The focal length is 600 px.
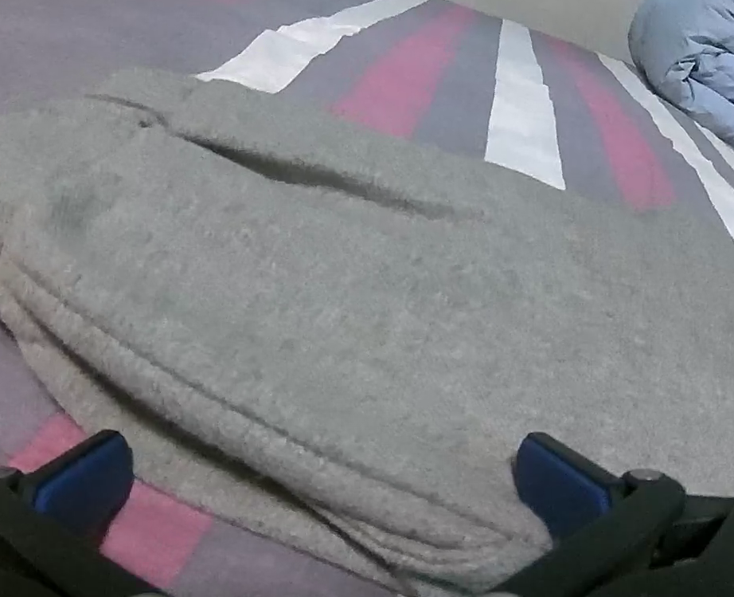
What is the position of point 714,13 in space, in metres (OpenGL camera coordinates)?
(0.527, 0.422, -0.702)

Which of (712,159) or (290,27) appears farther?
(712,159)

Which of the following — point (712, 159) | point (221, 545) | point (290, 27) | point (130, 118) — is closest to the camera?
point (221, 545)

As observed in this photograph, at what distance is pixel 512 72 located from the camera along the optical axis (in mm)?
604

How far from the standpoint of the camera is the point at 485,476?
137mm

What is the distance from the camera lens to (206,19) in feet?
1.582

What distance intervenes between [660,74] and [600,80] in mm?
133

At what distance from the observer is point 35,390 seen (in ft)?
0.454

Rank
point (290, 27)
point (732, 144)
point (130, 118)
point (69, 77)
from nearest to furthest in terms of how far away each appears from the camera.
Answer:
point (130, 118) → point (69, 77) → point (290, 27) → point (732, 144)

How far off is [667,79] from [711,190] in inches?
16.87

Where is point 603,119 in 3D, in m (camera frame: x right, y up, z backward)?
(0.234, 0.175, -0.535)

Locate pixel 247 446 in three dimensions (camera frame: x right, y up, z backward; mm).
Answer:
(-27, -33, -129)

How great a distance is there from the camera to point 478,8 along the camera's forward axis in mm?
1525

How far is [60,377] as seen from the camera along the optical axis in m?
0.142

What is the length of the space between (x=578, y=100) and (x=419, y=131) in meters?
0.313

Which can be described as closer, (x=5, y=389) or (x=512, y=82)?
(x=5, y=389)

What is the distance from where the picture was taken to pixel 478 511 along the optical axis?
0.422 feet

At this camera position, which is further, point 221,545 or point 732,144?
point 732,144

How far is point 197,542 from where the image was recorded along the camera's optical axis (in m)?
0.118

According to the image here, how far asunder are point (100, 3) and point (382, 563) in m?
0.530

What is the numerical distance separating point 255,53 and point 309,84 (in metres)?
0.070

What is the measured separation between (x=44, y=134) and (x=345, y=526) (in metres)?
0.156

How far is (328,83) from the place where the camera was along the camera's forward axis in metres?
0.405
